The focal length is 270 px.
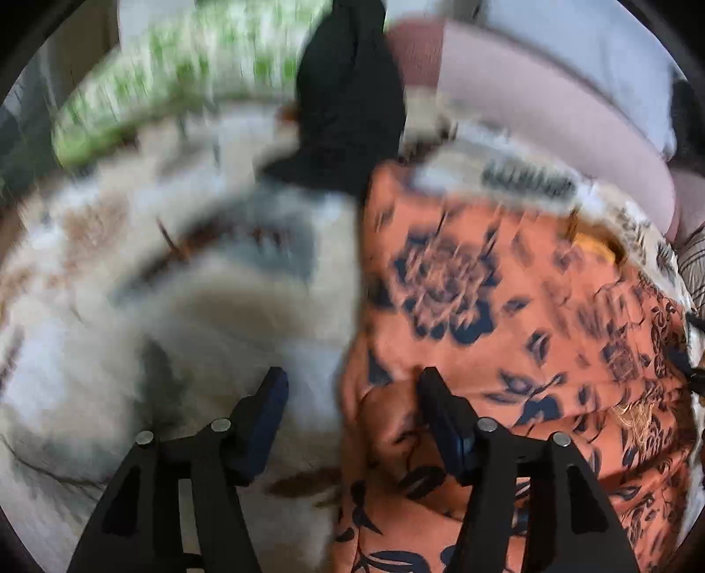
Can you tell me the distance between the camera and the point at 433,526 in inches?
3.10

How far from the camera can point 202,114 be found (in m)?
0.223

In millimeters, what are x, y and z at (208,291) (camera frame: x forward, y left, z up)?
(112, 66, 5)

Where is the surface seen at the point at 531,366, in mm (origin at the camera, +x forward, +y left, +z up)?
(114, -93, -33)

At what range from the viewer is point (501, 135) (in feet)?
0.889

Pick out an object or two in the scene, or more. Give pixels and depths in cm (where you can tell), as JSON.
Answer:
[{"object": "black garment", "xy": [347, 106], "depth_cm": 20.4}, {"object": "grey-white cushion", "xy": [595, 48]}]

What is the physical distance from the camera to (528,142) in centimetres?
28.6

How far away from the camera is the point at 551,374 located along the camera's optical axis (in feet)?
0.366

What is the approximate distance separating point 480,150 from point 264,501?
1.215 ft

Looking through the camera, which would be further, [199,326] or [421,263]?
[421,263]

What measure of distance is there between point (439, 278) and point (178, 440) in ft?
0.455

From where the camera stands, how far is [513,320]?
129mm

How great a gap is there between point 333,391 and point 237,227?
115 millimetres

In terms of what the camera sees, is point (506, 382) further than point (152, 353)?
Yes

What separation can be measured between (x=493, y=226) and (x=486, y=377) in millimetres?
113

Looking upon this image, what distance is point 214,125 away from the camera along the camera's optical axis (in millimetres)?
224

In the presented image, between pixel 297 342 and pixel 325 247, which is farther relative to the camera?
pixel 325 247

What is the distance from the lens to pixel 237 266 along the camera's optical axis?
0.414 ft
